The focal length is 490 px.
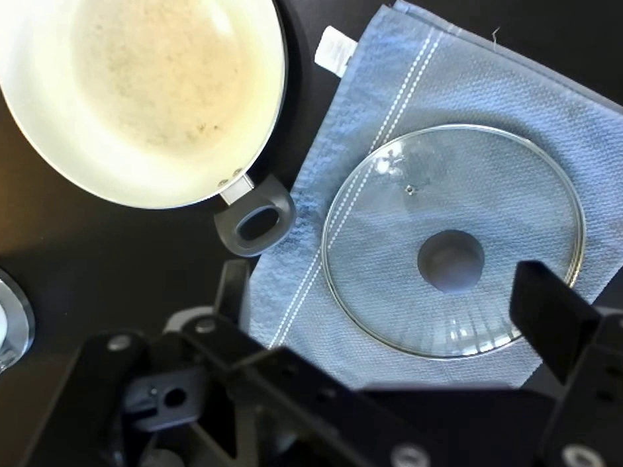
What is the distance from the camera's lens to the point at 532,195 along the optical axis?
0.492m

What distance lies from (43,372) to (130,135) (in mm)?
355

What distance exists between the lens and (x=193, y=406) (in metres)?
0.115

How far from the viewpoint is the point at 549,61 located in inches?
17.81

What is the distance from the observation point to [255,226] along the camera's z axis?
1.559 ft

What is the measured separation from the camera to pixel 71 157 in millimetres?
470

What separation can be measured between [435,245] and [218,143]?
0.243m

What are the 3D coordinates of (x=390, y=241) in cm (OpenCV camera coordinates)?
(8.3, 0.8, 52.2)

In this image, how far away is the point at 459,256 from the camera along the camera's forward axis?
0.468 meters

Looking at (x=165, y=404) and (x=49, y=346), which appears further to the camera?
(x=49, y=346)

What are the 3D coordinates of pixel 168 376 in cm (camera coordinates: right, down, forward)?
(-3.3, 3.3, 11.0)

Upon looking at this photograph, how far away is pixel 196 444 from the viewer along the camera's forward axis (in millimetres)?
653

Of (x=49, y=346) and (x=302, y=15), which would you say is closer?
(x=302, y=15)

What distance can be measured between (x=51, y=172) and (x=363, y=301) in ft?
1.242

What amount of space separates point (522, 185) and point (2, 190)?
0.566 m

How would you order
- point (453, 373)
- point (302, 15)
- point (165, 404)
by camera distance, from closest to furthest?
point (165, 404)
point (302, 15)
point (453, 373)

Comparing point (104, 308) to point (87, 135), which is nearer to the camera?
point (87, 135)

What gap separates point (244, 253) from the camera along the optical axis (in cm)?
46.6

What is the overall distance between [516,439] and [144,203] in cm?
43.7

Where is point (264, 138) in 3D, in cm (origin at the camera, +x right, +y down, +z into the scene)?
(-4.2, -8.5, 43.1)

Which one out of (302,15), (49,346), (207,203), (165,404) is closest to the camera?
(165,404)

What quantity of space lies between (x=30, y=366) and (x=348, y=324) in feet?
1.401

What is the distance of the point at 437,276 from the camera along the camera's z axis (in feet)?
1.564
